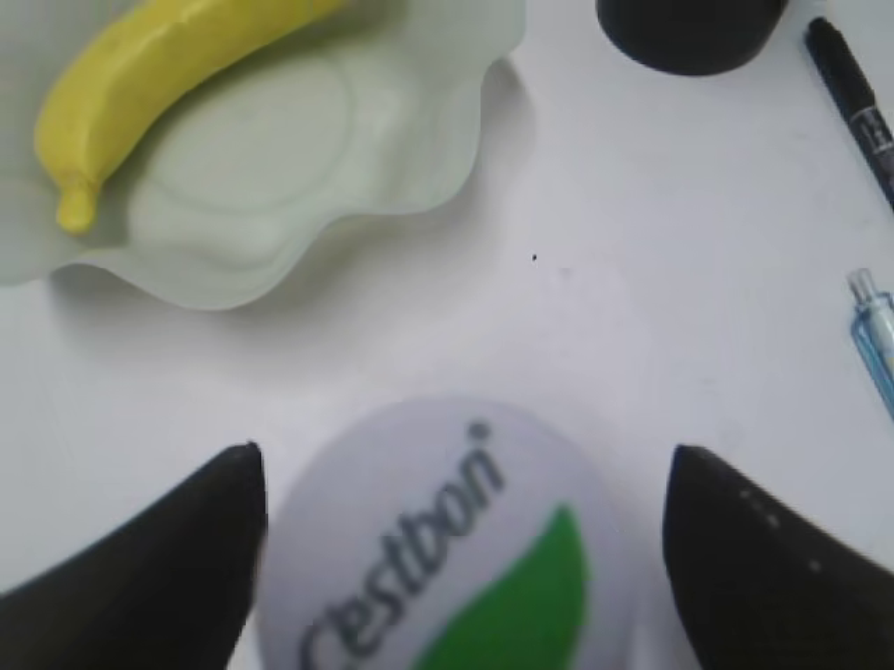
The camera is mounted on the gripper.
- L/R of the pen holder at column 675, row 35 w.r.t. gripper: right
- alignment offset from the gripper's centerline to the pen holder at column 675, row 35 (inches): right 3.4, up 3.1
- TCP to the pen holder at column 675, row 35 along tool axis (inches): 7.7
